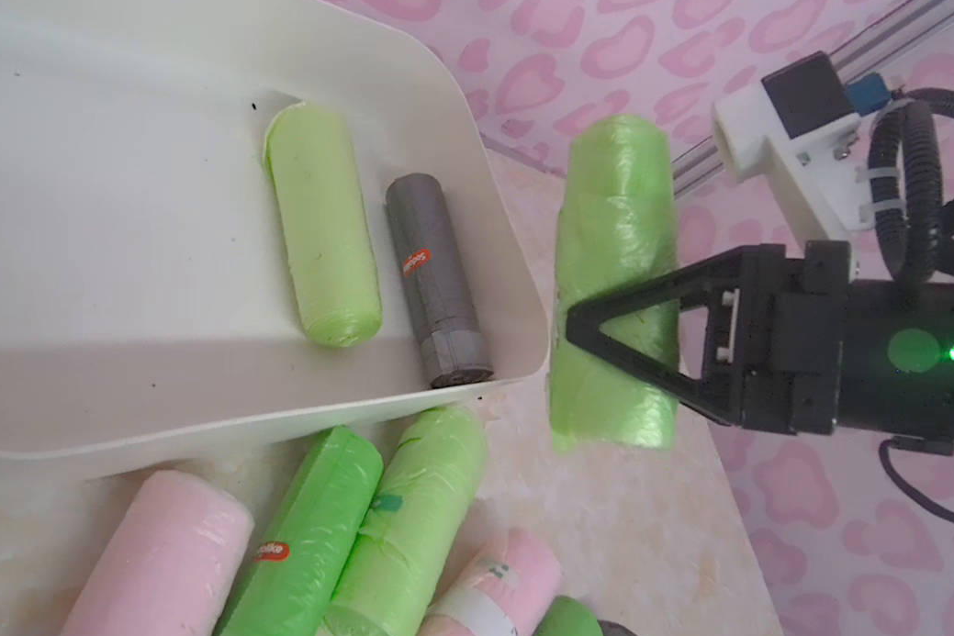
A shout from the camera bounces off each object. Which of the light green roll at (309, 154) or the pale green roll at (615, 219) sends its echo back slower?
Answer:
the light green roll
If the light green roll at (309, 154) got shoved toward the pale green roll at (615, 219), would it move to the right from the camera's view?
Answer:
yes
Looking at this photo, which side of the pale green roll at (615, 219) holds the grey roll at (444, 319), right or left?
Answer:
left
